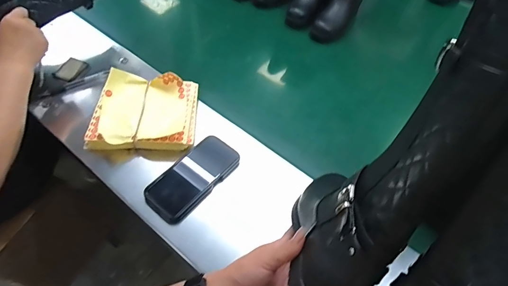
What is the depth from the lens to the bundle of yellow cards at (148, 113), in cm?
61.0
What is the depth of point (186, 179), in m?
0.546
